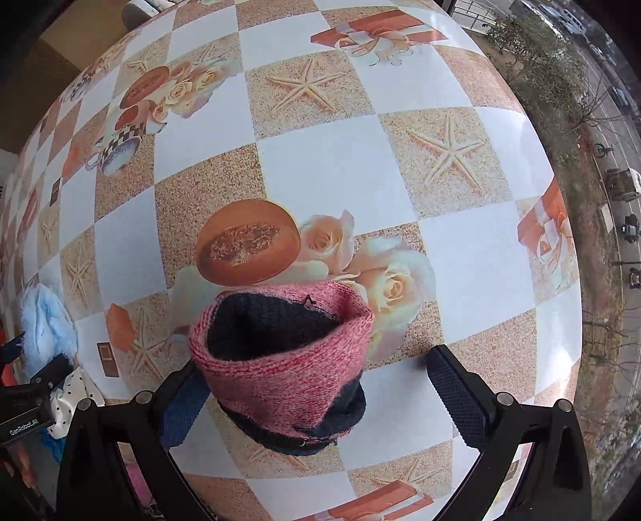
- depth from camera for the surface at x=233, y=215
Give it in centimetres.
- 12.1 centimetres.
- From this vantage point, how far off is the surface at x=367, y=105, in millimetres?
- 118 millimetres.
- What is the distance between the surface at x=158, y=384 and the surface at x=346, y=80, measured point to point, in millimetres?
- 227 millimetres.
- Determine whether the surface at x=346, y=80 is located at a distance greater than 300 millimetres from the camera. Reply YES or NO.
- NO.
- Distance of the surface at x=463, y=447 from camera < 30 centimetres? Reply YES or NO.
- YES.
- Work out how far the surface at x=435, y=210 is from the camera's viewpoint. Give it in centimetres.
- 11.7 centimetres.
